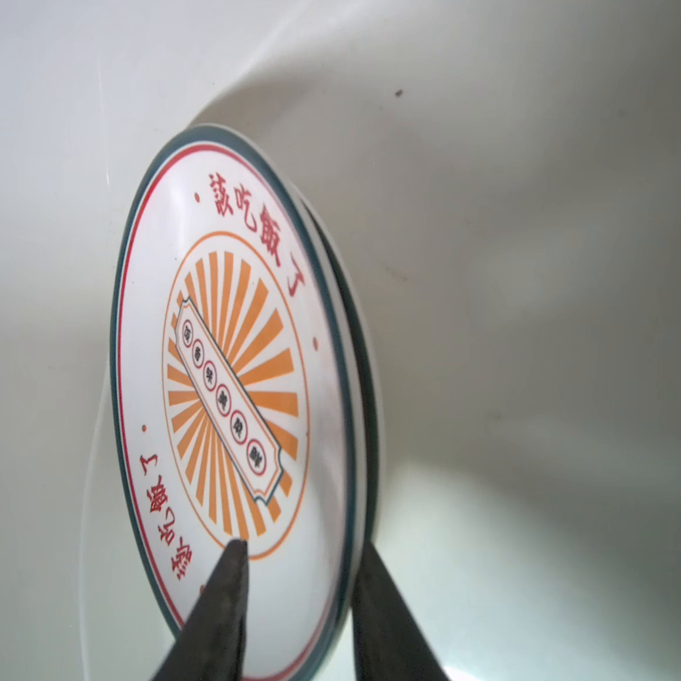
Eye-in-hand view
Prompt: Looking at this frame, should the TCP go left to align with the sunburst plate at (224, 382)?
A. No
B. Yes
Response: B

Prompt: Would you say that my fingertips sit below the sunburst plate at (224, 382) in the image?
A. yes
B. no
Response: A

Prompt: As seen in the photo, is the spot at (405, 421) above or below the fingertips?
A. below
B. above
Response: B

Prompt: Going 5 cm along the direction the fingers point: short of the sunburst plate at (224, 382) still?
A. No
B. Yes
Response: B

